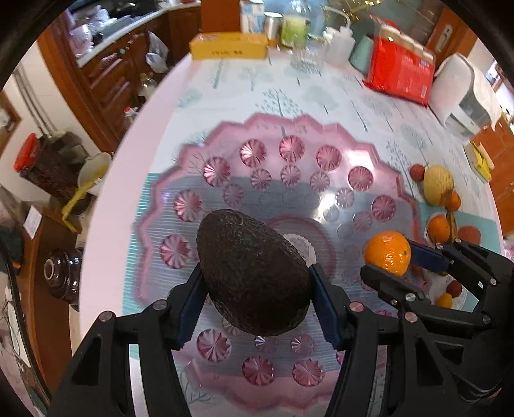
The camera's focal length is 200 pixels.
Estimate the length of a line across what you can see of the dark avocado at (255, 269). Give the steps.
Physical span ≈ 5.4 cm
Edges: (205, 284), (302, 257)
Span in pixels = √((302 - 205)² + (284 - 257)²) = 101 px
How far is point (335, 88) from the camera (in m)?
0.34
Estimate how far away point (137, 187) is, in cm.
21.9
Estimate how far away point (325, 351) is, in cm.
14.1
